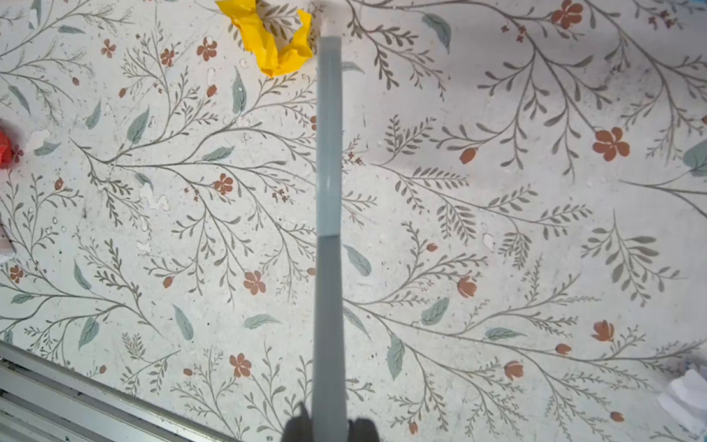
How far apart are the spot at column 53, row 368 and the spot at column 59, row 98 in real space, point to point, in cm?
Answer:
approx. 22.9 cm
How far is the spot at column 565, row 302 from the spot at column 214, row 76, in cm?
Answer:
approx. 28.1 cm
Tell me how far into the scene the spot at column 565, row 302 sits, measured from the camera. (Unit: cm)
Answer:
approx. 27.2 cm
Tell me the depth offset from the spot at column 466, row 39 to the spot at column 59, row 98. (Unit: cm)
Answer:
approx. 8.4 cm
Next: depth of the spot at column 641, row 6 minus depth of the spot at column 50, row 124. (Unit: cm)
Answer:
approx. -11.3 cm
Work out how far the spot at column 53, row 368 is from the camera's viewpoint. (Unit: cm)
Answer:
approx. 38.5 cm
